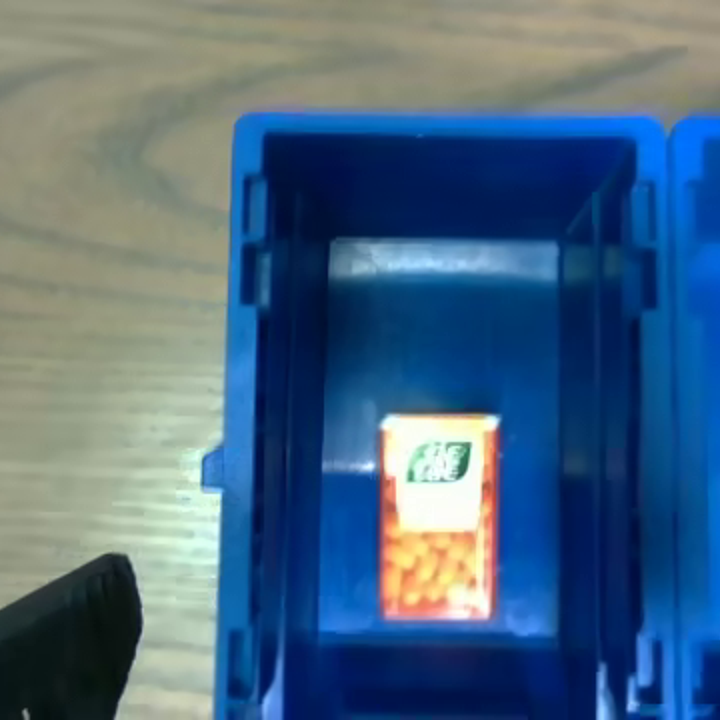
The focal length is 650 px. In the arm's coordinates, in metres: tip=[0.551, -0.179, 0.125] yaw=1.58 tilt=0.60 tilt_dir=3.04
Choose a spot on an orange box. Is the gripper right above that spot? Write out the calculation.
Orange box: pixel (439, 449)
Going straight down, the gripper lands at: (414, 522)
Error right in the picture ≈ 0.006 m
Error up in the picture ≈ 0.022 m
Picture right, in the arm's axes = (cos(yaw), sin(yaw)) = (cos(1.58), sin(1.58)) = (-0.009, 1.000)
Picture up, in the arm's axes = (-sin(yaw), cos(yaw)) = (-1.000, -0.009)
Move = error right * picture right + error up * picture up = 0.006 * (-0.009, 1.000) + 0.022 * (-1.000, -0.009) = (-0.022, 0.006) m
Target = tip + move = (0.551, -0.179) + (-0.022, 0.006) = (0.529, -0.173) m
Length of the move = sqrt((-0.022)^2 + 0.006^2) = 0.023 m
Lined up (within 0.02 m)? 0.023 >= 0.02, so no
